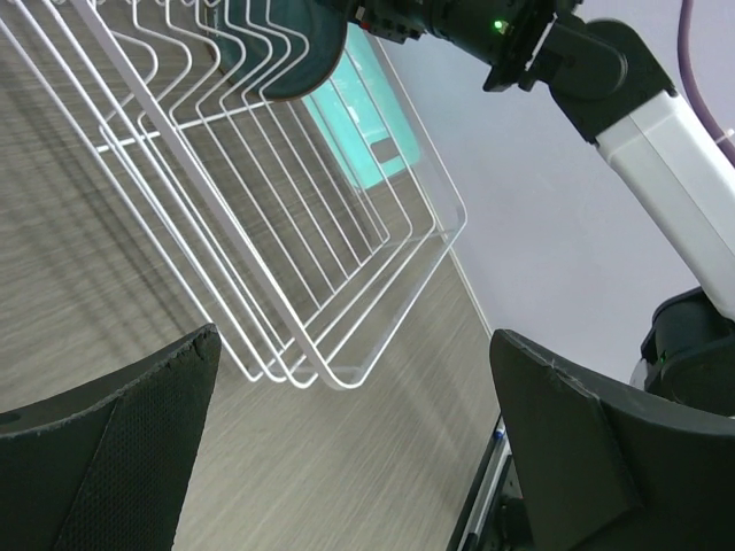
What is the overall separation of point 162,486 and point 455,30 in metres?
0.328

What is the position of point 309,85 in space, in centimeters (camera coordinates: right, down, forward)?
(-5.6, -18.2, 42.5)

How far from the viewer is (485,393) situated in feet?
2.192

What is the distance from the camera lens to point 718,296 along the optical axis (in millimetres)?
324

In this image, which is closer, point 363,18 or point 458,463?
point 363,18

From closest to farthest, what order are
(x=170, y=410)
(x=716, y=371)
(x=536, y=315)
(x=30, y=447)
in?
(x=30, y=447), (x=170, y=410), (x=716, y=371), (x=536, y=315)

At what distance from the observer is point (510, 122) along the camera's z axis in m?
0.688

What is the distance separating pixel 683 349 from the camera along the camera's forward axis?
345 millimetres

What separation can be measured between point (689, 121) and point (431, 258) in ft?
1.300

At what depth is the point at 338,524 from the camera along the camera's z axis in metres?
0.384

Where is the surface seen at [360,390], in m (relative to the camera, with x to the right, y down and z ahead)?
(-0.009, 0.114, 0.456)

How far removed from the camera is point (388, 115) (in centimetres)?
68.7

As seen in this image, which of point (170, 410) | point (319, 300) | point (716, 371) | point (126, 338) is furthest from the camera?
point (319, 300)

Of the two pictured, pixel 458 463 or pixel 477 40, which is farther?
pixel 458 463

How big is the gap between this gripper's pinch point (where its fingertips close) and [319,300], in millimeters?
304

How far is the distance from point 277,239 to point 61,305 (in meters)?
0.194

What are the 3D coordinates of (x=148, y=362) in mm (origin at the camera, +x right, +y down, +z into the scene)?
(-53, 20, 108)

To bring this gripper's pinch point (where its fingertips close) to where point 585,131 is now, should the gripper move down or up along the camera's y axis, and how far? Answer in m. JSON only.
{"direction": "up", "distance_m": 0.118}

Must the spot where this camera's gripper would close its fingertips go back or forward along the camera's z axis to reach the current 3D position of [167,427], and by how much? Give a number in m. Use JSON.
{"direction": "back", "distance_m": 0.042}

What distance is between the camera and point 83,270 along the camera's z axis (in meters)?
0.286

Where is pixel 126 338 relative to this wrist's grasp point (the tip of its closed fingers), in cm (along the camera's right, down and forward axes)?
(-15.6, 2.1, 14.5)

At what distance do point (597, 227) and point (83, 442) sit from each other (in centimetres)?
74.2

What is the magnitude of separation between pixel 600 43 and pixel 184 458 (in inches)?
12.17

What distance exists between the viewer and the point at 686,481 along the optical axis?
0.061 meters

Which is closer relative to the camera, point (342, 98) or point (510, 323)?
point (342, 98)

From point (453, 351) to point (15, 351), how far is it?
1.635 feet

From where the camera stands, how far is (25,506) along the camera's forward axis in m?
0.063
